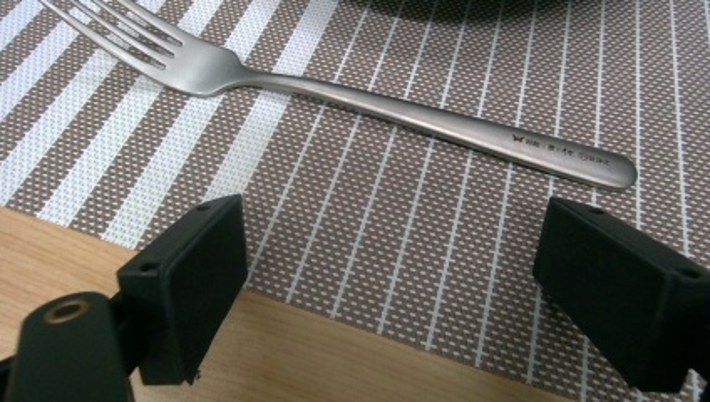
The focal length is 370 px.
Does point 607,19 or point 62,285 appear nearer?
point 62,285

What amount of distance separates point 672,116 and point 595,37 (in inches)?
1.58

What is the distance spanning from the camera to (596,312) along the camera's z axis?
0.070 metres

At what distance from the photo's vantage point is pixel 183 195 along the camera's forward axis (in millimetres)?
111

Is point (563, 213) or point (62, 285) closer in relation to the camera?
point (563, 213)

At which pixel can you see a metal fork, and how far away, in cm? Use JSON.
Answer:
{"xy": [335, 92], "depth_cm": 12.1}

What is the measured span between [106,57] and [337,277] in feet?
0.399

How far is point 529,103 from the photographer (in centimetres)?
12.4

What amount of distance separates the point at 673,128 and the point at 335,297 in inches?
4.87

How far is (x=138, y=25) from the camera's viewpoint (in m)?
0.137

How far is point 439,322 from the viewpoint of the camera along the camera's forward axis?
0.312 ft

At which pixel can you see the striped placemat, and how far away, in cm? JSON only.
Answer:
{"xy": [394, 243], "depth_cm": 10.4}

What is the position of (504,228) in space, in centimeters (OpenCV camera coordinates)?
(4.4, 0.8, 10.6)

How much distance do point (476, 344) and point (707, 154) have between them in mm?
99

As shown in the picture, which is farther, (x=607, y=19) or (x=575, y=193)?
(x=607, y=19)

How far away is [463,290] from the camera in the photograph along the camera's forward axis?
3.87 inches

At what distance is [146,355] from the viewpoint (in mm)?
61

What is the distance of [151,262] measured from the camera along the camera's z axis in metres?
0.060

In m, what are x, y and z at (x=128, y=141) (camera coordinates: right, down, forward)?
(-0.075, -0.020, 0.120)
